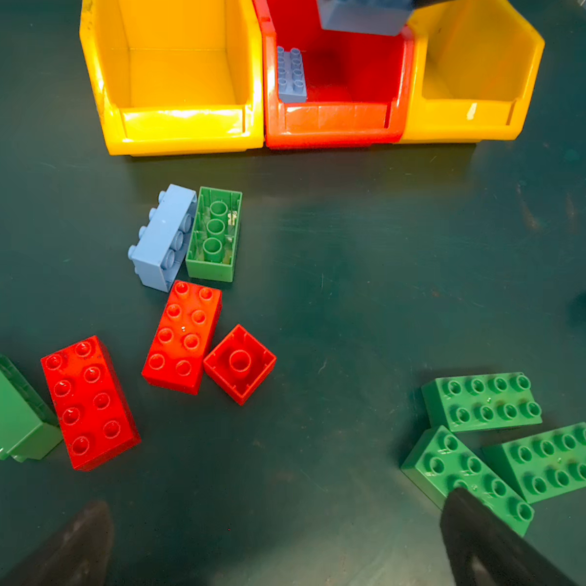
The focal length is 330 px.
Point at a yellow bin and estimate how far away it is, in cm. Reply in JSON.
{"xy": [171, 53], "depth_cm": 33.2}
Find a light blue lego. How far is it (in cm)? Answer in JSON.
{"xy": [158, 253], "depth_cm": 20.7}
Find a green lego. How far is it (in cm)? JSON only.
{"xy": [18, 420], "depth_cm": 16.3}
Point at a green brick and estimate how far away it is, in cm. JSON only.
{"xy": [555, 462], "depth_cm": 19.8}
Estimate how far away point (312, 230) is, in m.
0.268
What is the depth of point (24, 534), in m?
0.169
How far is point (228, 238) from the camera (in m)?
0.239
